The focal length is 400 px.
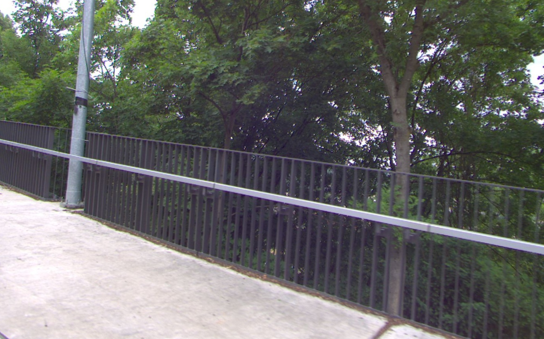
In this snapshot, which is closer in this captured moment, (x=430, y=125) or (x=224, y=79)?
(x=224, y=79)

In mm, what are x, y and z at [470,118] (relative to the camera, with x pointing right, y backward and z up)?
(6261, -12631, 1565)

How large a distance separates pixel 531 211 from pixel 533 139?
10.9 feet

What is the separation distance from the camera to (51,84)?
961 centimetres

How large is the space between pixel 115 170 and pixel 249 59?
9.53 ft

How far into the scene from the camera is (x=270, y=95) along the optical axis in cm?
1124

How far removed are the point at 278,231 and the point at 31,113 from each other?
7459 millimetres

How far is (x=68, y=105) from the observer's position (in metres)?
10.2

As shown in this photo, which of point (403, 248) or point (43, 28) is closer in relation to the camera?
point (403, 248)

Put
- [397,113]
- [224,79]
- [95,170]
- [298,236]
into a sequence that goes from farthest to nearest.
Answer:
[298,236], [224,79], [397,113], [95,170]

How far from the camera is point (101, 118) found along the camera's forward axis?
1216 cm

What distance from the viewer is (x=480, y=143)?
11143 millimetres

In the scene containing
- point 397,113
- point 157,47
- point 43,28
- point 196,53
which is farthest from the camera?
point 43,28

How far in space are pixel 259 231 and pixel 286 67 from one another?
550 cm

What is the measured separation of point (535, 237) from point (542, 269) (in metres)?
2.68

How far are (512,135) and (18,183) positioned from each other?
11.4 metres

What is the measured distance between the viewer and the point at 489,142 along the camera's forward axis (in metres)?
10.8

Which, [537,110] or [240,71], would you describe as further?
[537,110]

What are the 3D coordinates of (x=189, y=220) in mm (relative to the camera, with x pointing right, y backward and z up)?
(-1698, -8244, -1006)

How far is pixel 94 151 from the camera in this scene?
6.43 metres

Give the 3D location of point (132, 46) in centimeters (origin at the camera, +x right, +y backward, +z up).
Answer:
(-324, -925, 276)

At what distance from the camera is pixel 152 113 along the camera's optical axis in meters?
10.4

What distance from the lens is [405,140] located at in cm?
671
